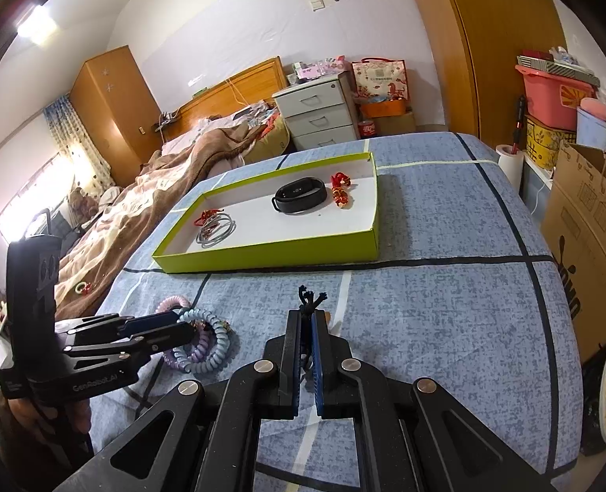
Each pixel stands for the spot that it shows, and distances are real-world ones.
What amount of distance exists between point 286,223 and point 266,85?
67.06 inches

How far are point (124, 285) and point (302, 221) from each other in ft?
1.012

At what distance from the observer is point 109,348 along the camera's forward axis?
0.362 ft

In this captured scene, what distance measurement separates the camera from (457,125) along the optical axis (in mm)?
1036

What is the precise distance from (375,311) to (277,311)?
0.254 ft

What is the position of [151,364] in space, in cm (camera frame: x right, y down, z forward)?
(-15.0, 11.5, 18.3)

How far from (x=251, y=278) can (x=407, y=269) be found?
14.0 centimetres

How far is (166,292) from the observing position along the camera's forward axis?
0.265 metres

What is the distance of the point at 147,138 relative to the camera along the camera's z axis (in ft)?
6.189

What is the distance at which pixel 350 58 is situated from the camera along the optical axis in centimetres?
128.5

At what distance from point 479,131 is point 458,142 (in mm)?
743

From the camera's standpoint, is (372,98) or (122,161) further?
(122,161)

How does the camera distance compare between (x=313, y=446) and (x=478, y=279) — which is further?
(x=478, y=279)

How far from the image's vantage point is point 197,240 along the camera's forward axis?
1.021 ft

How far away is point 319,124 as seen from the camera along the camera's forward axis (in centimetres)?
128.1

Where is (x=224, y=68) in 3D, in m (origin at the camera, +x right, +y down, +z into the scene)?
(-0.647, -1.492, 1.547)

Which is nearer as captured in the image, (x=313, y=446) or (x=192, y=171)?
(x=313, y=446)

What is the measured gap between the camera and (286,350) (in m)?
0.083

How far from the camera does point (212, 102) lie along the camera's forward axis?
170.2cm

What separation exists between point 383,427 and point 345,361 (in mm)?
33

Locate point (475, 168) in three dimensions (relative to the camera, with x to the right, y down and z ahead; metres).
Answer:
(0.211, -0.098, 0.232)

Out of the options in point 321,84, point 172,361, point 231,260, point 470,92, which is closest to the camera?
point 172,361

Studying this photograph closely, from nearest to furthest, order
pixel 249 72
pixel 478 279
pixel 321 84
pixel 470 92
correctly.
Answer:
pixel 478 279 → pixel 470 92 → pixel 321 84 → pixel 249 72
